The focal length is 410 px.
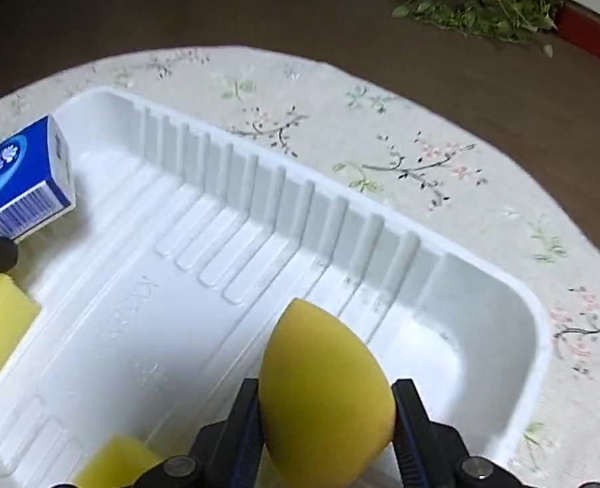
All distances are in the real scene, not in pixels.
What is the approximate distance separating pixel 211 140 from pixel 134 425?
124mm

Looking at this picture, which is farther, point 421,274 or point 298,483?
point 421,274

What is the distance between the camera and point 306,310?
0.372 feet

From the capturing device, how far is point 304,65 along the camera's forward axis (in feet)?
0.840

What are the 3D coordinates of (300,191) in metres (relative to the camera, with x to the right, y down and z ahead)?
(0.000, -0.021, 0.162)

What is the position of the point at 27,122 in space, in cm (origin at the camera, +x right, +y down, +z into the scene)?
(-20.8, -9.8, 25.4)

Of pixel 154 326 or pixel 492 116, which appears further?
pixel 492 116

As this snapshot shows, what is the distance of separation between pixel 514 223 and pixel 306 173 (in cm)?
10.4

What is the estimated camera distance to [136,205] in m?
0.197

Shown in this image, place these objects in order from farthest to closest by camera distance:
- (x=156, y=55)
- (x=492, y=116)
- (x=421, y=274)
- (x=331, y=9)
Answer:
1. (x=331, y=9)
2. (x=492, y=116)
3. (x=156, y=55)
4. (x=421, y=274)

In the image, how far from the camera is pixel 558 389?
0.135 m

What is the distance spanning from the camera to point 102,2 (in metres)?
1.559

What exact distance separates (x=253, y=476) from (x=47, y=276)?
151mm

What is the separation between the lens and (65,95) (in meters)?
0.266

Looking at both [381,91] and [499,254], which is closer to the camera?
[499,254]

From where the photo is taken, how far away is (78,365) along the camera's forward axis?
15.1cm

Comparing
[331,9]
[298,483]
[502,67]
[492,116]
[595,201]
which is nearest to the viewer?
[298,483]

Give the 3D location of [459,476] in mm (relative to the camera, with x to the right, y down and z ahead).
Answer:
(31, 45, 67)

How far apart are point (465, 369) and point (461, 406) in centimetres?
1.5

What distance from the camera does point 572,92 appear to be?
1.010 metres

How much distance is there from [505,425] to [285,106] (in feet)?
0.653

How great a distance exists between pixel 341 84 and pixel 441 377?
18.2 centimetres

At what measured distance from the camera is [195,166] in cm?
19.0
